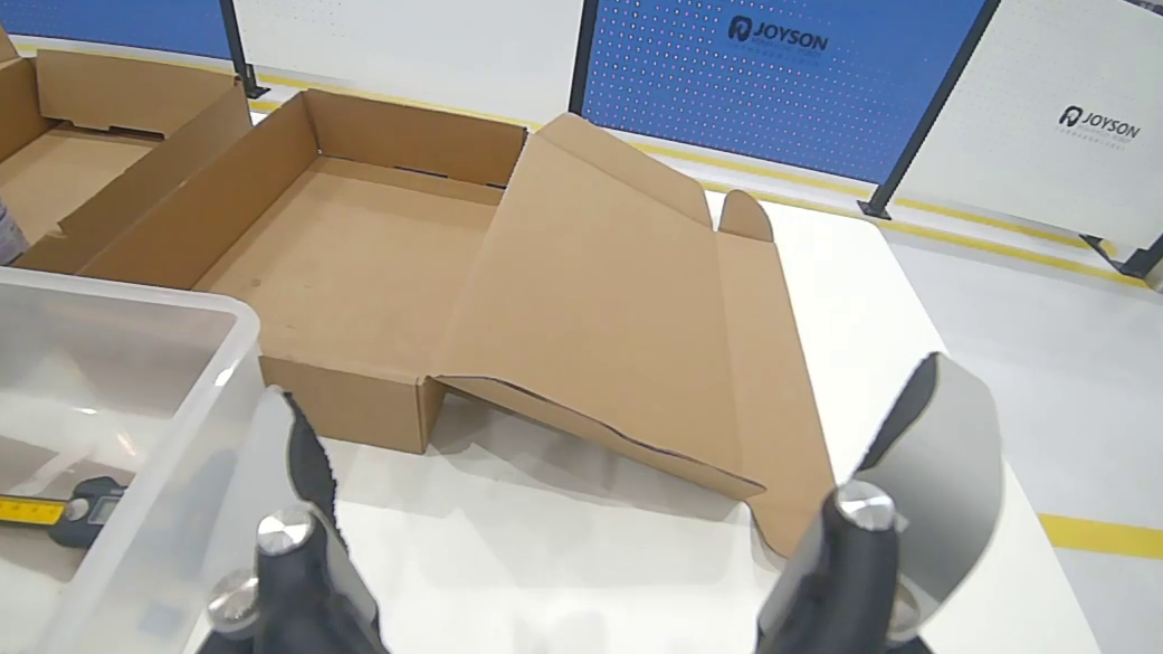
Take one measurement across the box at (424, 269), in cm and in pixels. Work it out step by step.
True size ≈ 48.0 cm
Opposite edges: (161, 202), (805, 367)
Size in pixels = √((805 - 161)² + (367 - 202)²) = 665 px
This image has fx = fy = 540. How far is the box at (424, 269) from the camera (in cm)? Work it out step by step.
Depth = focal length × true size / size in pixels = 540 × 48.0 / 665 = 39.0 cm
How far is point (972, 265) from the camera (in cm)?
221.0
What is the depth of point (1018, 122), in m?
2.14
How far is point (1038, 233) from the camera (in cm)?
254.0
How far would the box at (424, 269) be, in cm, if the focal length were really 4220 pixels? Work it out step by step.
Depth = focal length × true size / size in pixels = 4220 × 48.0 / 665 = 304.6 cm
